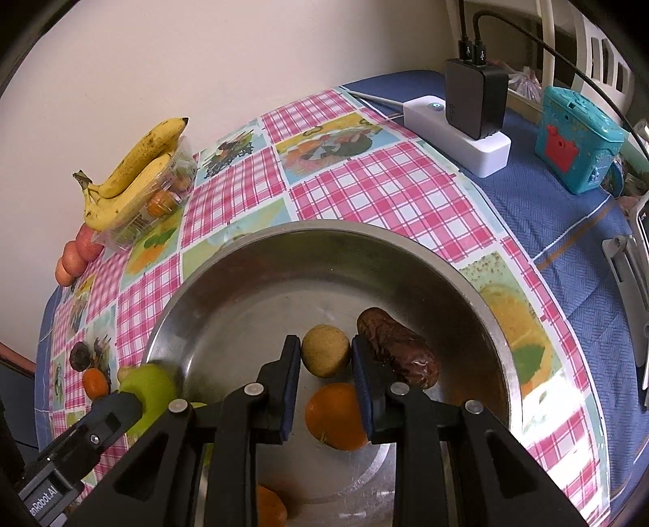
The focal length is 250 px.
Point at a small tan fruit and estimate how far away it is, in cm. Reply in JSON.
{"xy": [325, 352], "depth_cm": 11.1}
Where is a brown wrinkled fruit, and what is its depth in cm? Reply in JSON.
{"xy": [399, 353], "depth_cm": 10.1}
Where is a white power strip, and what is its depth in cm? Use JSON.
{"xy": [458, 132], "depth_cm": 16.3}
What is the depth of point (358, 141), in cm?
21.7
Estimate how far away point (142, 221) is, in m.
0.268
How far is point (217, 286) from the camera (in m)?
0.165
